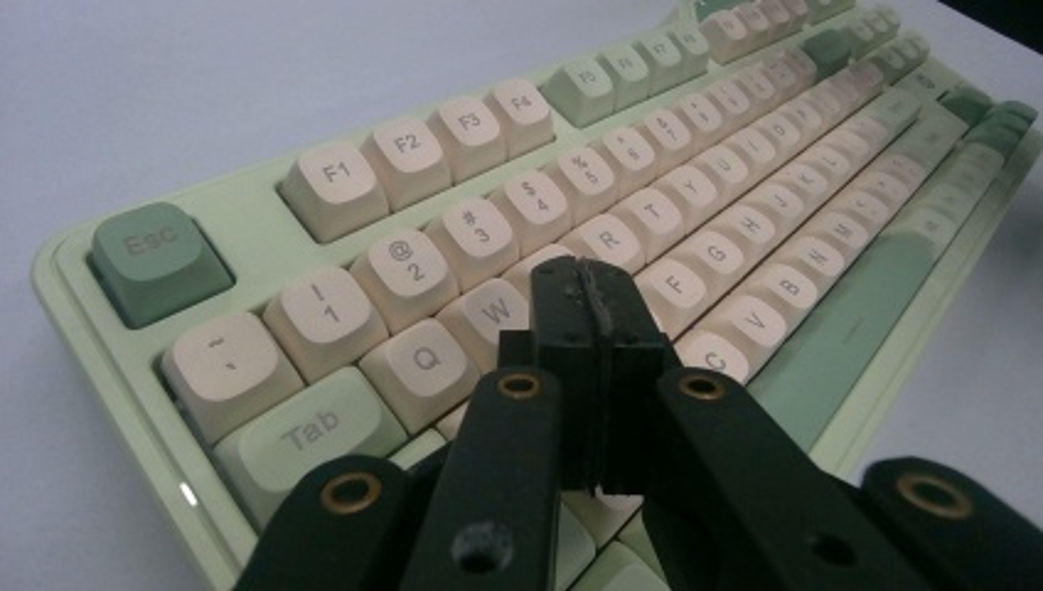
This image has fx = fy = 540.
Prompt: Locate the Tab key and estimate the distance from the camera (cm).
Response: (313, 434), 9 centimeters

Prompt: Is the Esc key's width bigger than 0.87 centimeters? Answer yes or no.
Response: Yes.

